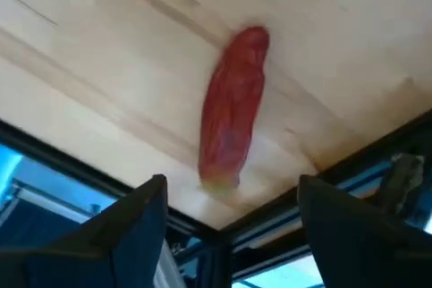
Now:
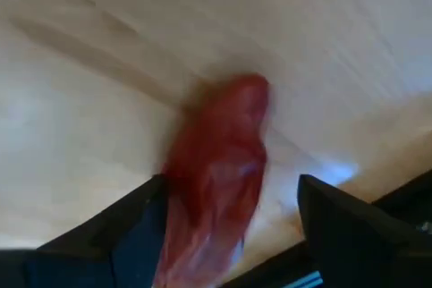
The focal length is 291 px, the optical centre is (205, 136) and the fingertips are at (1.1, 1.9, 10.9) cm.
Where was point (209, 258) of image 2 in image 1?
[231, 141]
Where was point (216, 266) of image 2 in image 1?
[238, 151]
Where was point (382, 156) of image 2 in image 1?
[365, 96]
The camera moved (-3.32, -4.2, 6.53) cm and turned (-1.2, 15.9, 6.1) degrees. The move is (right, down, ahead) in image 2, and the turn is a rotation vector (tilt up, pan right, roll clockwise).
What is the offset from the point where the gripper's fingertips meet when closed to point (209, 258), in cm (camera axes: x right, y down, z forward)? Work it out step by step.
In image 1: (231, 141)
Lens distortion: small
With the camera's turn undone = (231, 141) rotated by (1.2, -15.9, -6.1) degrees = (150, 136)
Disparity in y = 136 - 258 = -122 px
Pixels from centre = 136 - 136 = 0 px
Depth = (focal length * move down - pixels from centre * move ahead) / disparity = (291 * (-4.2) - 0 * 6.53) / (-122) = (-1222.2 - 0) / (-122) = -1222.2 / (-122) = 10.0 cm
Right of the camera = (x - centre x) * depth / focal length = (209 - 205) * 10.0 / 291 = 0.1 cm
Down from the camera = (y - centre y) * depth / focal length = (258 - 136) * 10.0 / 291 = 4.2 cm
From the fingertips = (right, down, depth) - fingertips = (0.1, 4.2, 10.0) - (1.1, 1.9, 10.9) = (-1.0, 2.3, -0.9) cm
Is that point where the fingertips would close? no
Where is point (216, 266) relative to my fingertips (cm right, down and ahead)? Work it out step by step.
In image 1: (238, 151)
Lens distortion: small
With the camera's turn undone = (238, 151) rotated by (1.2, -15.9, -6.1) degrees = (158, 146)
Disparity in y = 146 - 266 = -120 px
Pixels from centre = 146 - 136 = 10 px
Depth = (focal length * move down - pixels from centre * move ahead) / disparity = (291 * (-4.2) - 10 * 6.53) / (-120) = (-1222.2 - 65.3) / (-120) = -1287.5 / (-120) = 10.7 cm
Right of the camera = (x - centre x) * depth / focal length = (216 - 205) * 10.7 / 291 = 0.4 cm
Down from the camera = (y - centre y) * depth / focal length = (266 - 136) * 10.7 / 291 = 4.8 cm
From the fingertips = (right, down, depth) - fingertips = (0.4, 4.8, 10.7) - (1.1, 1.9, 10.9) = (-0.7, 2.9, -0.2) cm
Is that point where the fingertips would close? no
